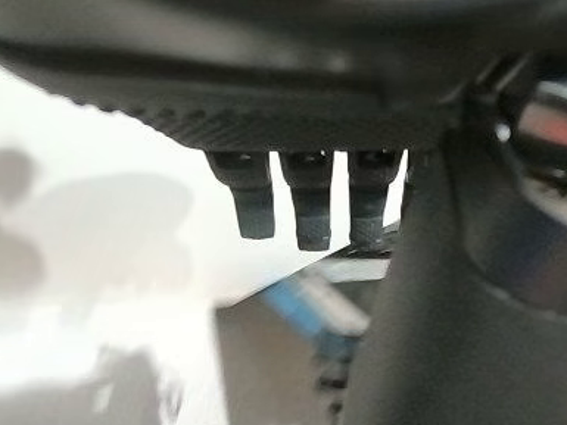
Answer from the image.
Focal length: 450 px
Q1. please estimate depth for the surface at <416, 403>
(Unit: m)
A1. 0.069

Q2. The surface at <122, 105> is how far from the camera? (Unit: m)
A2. 0.068

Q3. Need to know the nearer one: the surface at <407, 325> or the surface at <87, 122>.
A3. surface at <407, 325>

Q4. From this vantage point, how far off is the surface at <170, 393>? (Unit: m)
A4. 0.775

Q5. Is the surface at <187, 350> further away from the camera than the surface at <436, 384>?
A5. Yes.

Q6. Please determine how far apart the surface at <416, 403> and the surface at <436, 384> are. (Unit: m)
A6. 0.007

